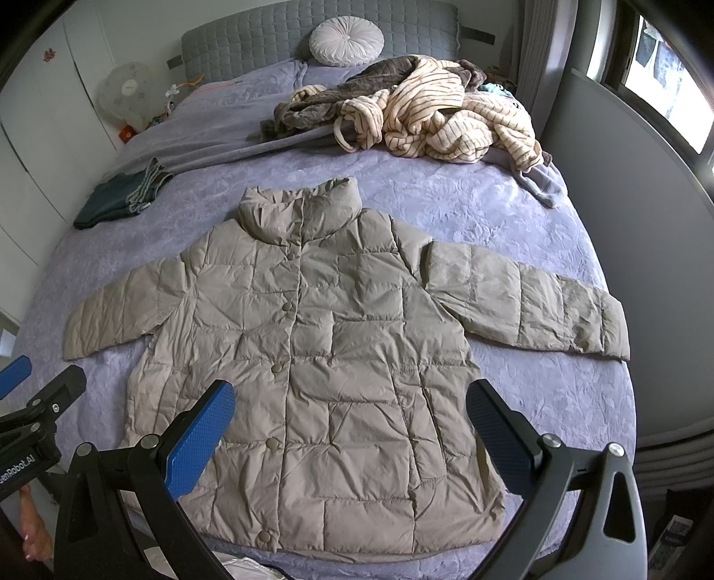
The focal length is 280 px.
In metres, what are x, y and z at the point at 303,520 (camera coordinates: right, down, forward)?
(-0.051, 0.244, 0.232)

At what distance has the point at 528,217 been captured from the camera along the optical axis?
476mm

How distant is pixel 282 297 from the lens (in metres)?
0.421

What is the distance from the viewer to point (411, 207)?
50.7 centimetres

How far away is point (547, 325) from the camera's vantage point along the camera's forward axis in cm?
35.6

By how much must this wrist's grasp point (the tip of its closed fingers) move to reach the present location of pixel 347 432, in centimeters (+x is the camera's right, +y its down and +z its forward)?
(-0.3, 11.7, 16.8)

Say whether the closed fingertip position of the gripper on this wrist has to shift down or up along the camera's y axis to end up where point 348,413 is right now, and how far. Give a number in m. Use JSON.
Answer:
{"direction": "down", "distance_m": 0.098}

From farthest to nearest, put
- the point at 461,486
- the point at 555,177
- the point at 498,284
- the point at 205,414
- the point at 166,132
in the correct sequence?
the point at 166,132
the point at 555,177
the point at 498,284
the point at 461,486
the point at 205,414

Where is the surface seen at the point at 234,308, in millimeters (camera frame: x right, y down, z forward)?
(-185, 12, 415)

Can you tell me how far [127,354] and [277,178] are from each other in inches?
19.85

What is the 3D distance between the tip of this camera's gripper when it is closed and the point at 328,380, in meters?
0.216

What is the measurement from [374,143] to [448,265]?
1.282 feet

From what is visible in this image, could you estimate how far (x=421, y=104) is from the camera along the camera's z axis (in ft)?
1.631

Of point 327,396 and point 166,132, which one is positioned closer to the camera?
point 327,396

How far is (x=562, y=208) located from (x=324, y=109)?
2.020 ft

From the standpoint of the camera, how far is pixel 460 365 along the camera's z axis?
0.342 metres

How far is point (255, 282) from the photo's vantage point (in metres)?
0.439

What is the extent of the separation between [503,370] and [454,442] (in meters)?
0.133

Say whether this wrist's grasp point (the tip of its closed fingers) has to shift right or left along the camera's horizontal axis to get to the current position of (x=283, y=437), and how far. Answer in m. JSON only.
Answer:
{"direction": "left", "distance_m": 0.080}

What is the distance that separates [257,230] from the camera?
0.459 m

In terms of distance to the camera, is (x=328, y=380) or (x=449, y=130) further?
(x=449, y=130)

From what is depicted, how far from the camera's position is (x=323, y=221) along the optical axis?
17.84 inches

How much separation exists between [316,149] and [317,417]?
63.7cm

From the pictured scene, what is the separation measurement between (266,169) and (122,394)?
1.965ft

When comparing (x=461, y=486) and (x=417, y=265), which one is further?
(x=417, y=265)

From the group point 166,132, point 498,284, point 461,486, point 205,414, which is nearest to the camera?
point 205,414

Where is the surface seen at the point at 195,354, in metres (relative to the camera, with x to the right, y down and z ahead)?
(-0.235, 0.082, 0.369)
